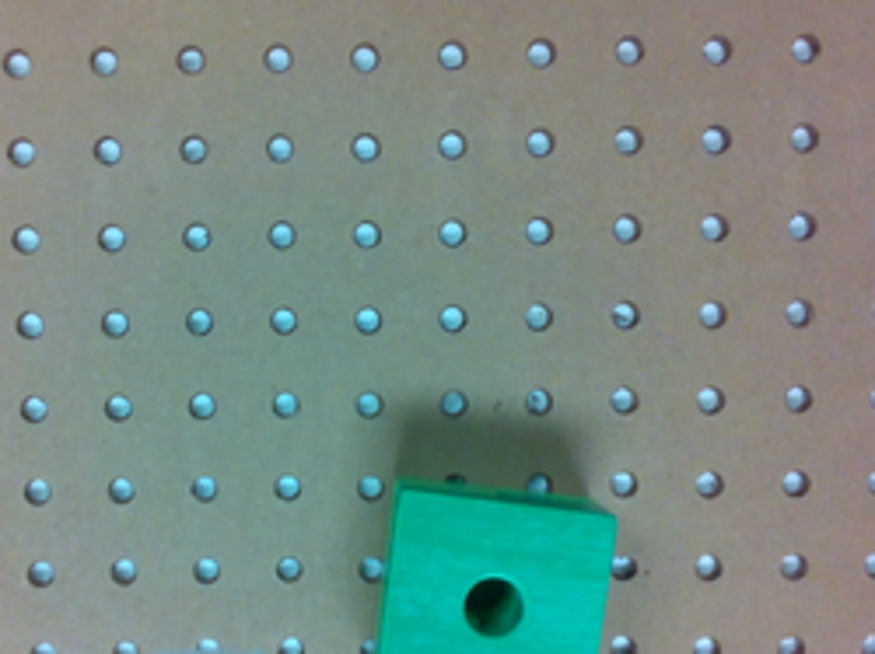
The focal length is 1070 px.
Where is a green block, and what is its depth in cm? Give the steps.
Position in the image: (495, 575)
Edges: (387, 587), (602, 614)
Size in the image = sqrt((602 - 387)^2 + (614 - 587)^2) = 217 px
True size: about 5.9 cm
Distance = focal length * true size / size in the image = 1070 * 5.9 / 217 = 29.1 cm
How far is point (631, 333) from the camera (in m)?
0.318
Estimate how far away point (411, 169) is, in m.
0.315
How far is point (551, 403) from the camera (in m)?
0.321
